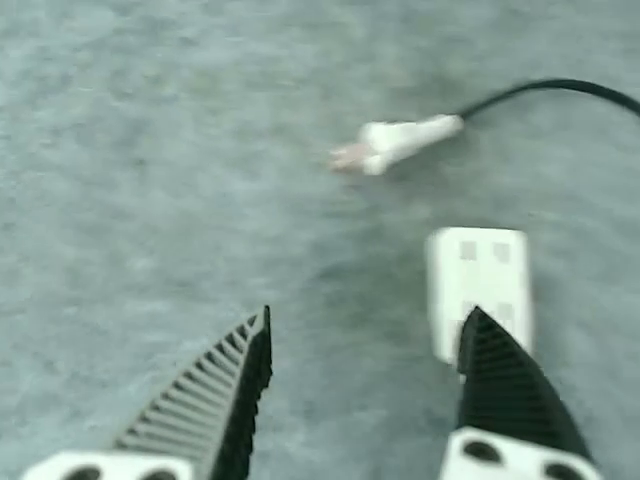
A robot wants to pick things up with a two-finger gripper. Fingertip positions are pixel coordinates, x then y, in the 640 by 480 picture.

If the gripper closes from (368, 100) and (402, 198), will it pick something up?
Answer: Yes

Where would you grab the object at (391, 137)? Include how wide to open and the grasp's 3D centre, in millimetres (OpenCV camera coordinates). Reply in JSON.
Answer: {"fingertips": [[399, 102], [424, 180]], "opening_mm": 33, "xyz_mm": [38, -40, 183]}

